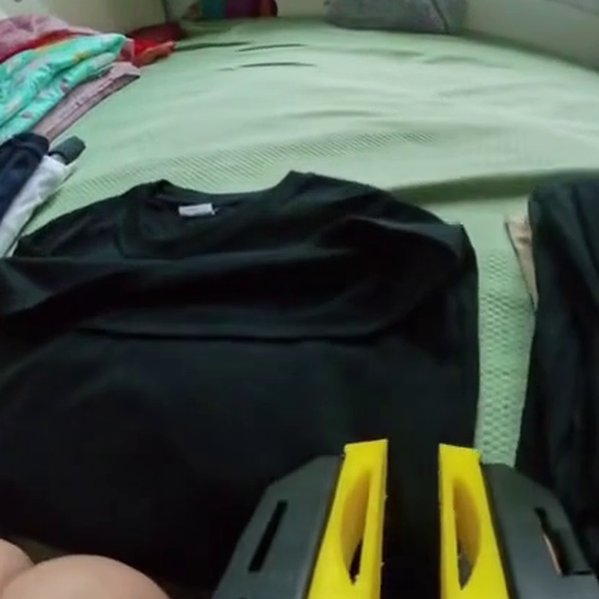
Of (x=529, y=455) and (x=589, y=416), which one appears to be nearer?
(x=589, y=416)

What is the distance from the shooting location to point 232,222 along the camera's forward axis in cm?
38.4

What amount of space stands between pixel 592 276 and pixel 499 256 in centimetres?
11.4

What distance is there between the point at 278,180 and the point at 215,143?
14.3 centimetres

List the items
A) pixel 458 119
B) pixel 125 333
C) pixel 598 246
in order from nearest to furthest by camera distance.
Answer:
pixel 598 246 → pixel 125 333 → pixel 458 119

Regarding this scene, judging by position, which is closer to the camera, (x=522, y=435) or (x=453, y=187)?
(x=522, y=435)

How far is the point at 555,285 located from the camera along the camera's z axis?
0.235 m

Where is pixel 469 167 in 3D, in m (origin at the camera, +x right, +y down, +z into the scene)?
(0.177, -0.160, 0.437)

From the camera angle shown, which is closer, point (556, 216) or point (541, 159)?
point (556, 216)

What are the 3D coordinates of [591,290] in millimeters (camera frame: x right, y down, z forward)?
(164, -18, 198)

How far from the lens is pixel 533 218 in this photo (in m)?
0.300

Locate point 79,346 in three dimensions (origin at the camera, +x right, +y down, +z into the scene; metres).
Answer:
(-0.182, 0.024, 0.321)

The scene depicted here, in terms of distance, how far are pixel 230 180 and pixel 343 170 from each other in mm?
121

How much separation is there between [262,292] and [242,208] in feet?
0.389

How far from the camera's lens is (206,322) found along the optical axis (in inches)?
12.01

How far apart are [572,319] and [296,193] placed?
10.59 inches

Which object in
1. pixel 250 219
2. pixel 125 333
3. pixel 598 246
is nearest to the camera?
pixel 598 246

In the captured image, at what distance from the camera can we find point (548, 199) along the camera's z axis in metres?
0.273

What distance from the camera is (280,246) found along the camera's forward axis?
0.353 meters

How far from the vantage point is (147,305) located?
0.335 m

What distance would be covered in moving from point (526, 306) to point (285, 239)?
20.4 centimetres

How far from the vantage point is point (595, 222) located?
0.239 meters

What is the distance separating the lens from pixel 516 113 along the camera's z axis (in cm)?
57.4
